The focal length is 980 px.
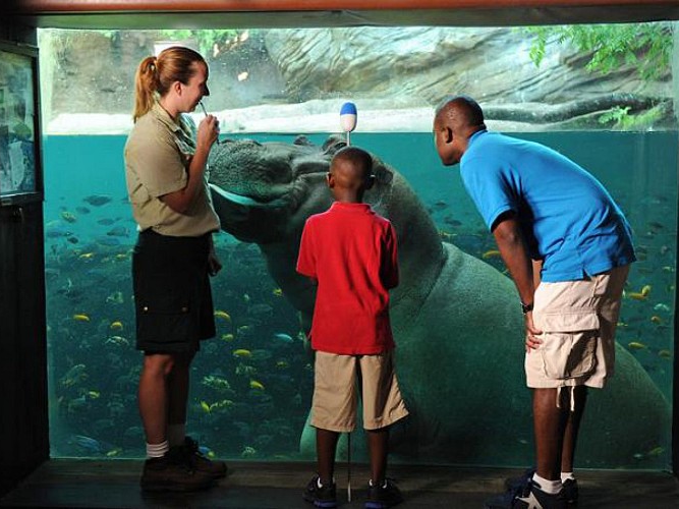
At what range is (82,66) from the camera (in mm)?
4723

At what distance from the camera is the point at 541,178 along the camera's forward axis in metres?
3.50

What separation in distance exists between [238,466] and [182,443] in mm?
394

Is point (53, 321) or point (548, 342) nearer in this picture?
point (548, 342)

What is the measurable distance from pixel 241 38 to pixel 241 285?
1211mm

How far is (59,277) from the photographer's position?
4.74 meters

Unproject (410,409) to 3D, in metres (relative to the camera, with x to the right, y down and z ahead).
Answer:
(0.34, 0.75, 4.73)

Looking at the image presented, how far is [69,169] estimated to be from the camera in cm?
483

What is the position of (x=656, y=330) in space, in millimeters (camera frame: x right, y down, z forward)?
(1504, 360, 4671)

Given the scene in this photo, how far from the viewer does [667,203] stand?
445cm

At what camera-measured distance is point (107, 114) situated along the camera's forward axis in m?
4.79

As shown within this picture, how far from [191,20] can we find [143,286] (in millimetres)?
1109

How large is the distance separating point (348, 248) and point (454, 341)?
1308mm

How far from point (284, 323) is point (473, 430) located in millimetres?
1065

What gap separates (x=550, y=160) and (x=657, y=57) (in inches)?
51.1

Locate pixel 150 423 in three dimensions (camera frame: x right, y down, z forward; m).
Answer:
(-0.75, 0.67, 3.92)

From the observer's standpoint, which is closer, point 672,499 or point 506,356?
point 672,499

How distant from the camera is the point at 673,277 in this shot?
4538mm

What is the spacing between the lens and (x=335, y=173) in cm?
369

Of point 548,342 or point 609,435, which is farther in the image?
point 609,435

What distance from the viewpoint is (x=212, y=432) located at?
490 centimetres
